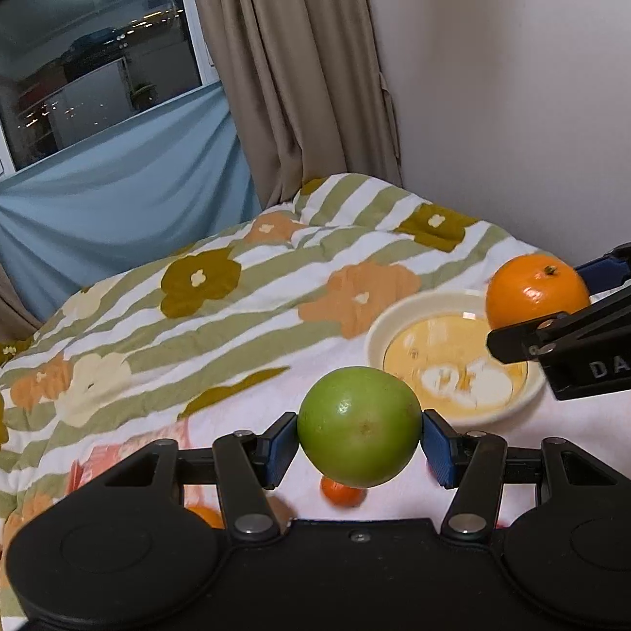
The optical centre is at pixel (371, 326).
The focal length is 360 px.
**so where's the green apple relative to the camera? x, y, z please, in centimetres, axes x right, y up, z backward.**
(0.0, -2.8, -12.8)

